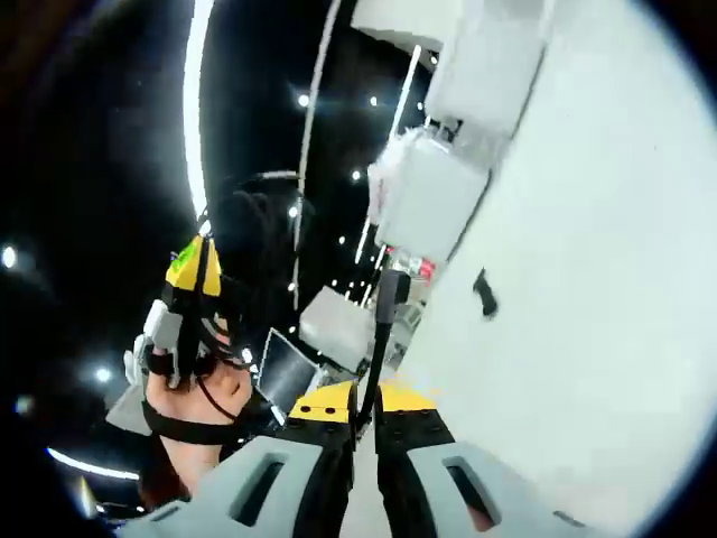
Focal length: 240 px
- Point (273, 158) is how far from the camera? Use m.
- 2.490 m.
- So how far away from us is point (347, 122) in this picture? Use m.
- 3.240 m.
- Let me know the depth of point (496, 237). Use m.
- 0.326 m.
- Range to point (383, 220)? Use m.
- 0.782 m.
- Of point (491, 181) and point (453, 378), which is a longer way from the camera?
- Point (491, 181).
